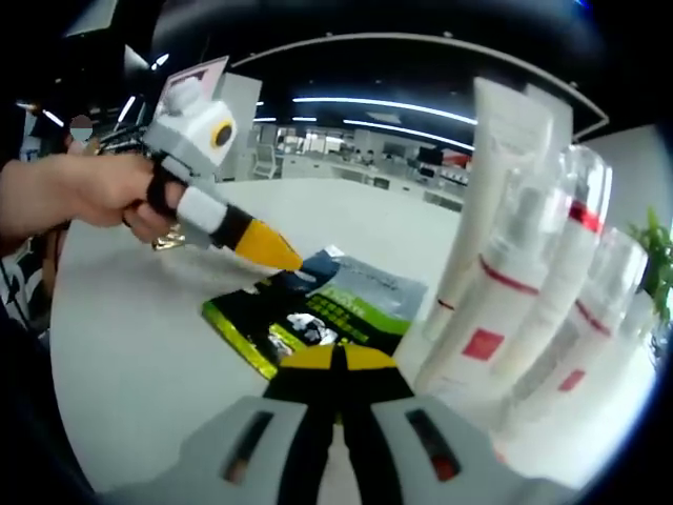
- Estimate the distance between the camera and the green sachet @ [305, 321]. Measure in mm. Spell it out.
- One hundred forty-three millimetres.
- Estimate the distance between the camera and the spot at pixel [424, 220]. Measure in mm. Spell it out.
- Five hundred sixty millimetres.
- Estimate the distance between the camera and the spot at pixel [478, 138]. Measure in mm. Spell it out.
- Ninety-six millimetres.
